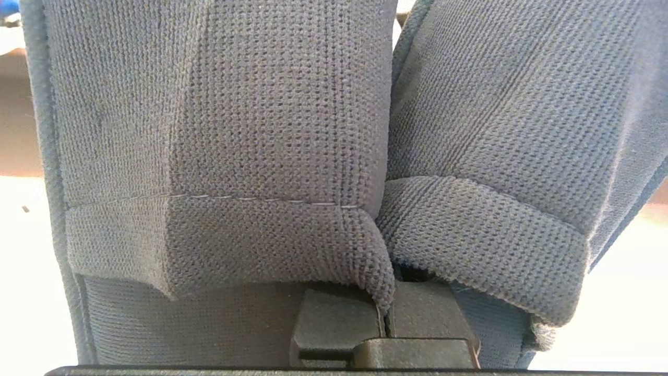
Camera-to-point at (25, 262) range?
80.7 cm.
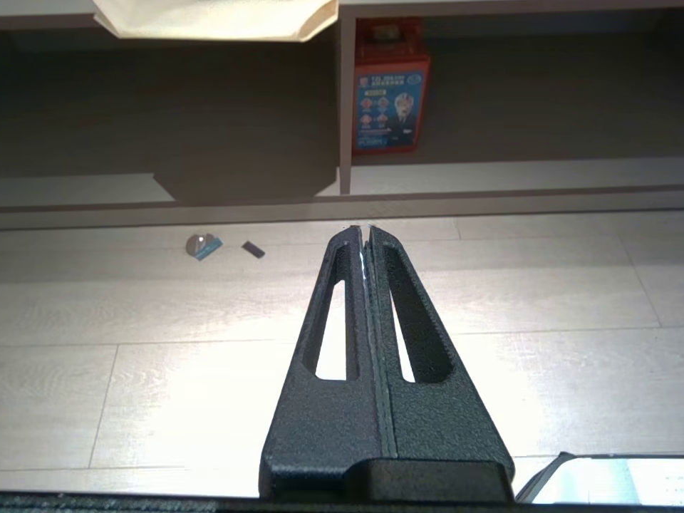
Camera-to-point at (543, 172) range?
90.2 cm.
